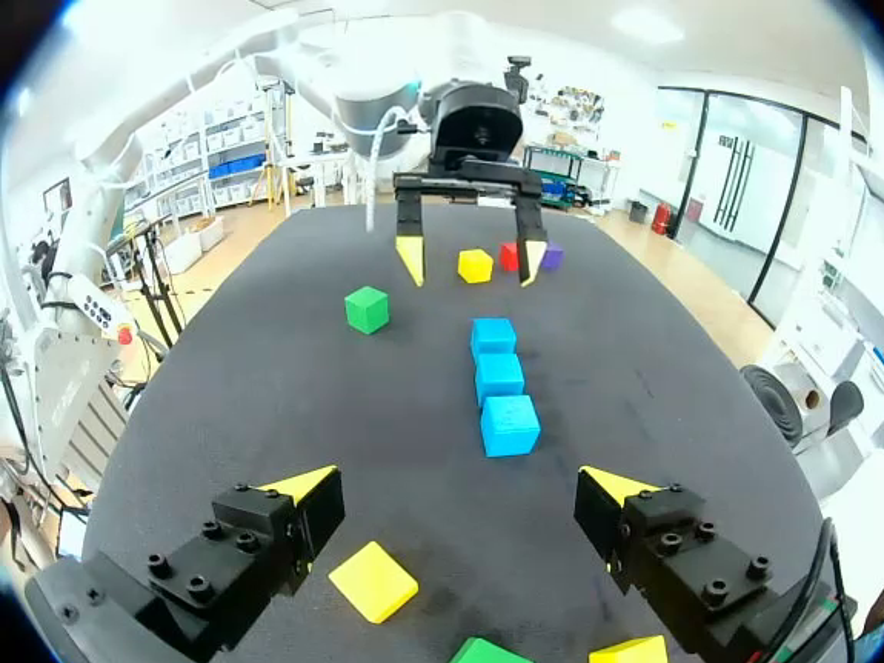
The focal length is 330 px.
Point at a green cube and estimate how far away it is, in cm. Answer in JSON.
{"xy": [366, 306], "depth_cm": 27.6}
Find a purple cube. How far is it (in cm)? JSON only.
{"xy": [555, 254], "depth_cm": 43.4}
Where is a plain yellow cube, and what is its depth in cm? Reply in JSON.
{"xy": [477, 265], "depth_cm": 37.4}
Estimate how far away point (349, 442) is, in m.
0.206
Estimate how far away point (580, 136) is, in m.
3.641
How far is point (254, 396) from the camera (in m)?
0.221
